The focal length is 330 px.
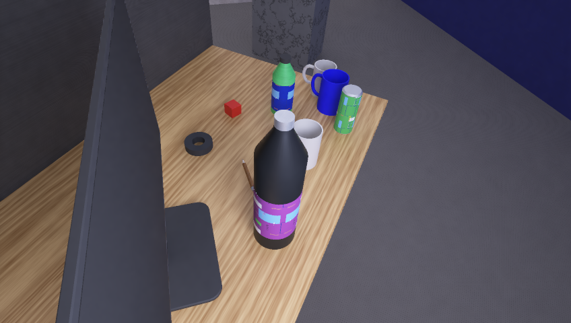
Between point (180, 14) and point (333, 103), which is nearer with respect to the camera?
point (333, 103)

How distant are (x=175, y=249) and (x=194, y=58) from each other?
28.76 inches

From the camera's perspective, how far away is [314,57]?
2.847 meters

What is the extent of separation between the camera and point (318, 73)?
3.227ft

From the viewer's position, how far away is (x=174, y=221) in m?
0.692

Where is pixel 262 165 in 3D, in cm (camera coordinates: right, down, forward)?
(-3.6, 0.7, 51.2)

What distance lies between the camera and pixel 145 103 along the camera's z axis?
1.979 feet

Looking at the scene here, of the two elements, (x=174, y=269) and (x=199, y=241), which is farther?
(x=199, y=241)

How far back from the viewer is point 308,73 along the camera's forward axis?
273.2 cm

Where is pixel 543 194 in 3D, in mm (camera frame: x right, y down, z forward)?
(1553, 201, 2002)

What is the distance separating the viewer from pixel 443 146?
7.339ft

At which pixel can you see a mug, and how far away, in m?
[330, 90], 0.926 m

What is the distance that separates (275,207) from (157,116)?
53.4 centimetres

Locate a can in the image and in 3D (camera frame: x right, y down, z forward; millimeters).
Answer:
[347, 109], at (162, -136, 866)

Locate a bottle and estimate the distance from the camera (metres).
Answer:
(278, 182), 0.520 metres

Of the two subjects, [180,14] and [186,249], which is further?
[180,14]

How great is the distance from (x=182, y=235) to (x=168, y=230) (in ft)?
0.107

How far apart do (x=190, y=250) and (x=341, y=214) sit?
4.099ft

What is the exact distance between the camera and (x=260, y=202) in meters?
0.576

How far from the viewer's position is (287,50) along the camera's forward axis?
2.703m
